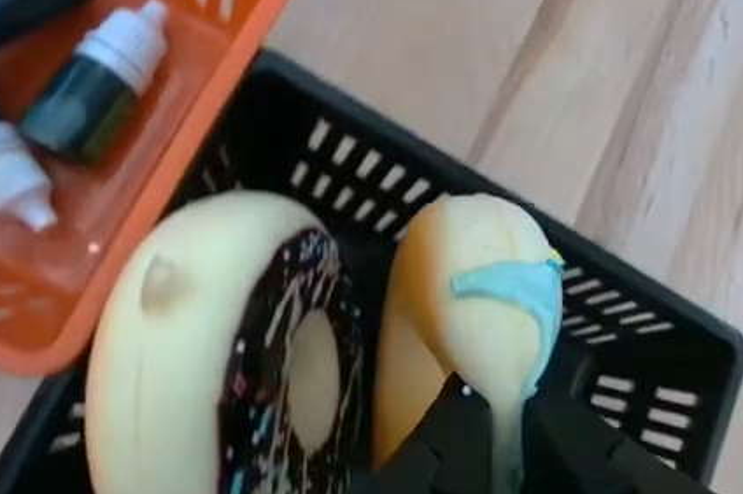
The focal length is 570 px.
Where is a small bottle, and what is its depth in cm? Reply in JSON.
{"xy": [83, 107], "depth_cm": 14.0}
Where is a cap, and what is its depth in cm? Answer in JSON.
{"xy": [123, 44], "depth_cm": 14.3}
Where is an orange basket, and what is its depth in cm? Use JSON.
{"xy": [28, 286], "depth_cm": 14.4}
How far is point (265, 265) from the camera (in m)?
0.102
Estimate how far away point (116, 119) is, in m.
0.146
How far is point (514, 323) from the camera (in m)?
0.099
